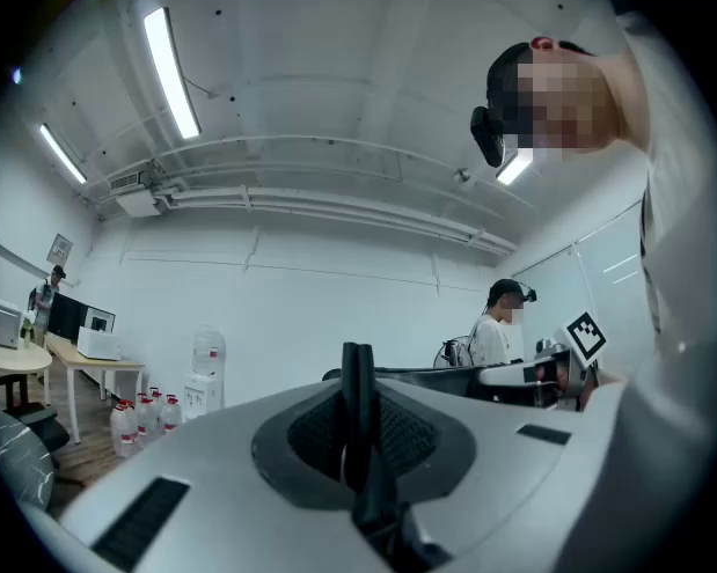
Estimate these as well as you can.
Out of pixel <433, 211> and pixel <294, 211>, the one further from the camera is pixel <433, 211>.
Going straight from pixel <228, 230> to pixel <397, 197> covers 8.9 ft.
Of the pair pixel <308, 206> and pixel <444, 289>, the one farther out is pixel <444, 289>.
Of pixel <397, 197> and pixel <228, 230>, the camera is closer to pixel <228, 230>.
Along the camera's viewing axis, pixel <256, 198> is 6.1 ft out.
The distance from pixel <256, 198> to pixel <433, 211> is 9.3 ft.
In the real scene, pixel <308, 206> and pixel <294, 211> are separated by 0.7 ft, point to point.
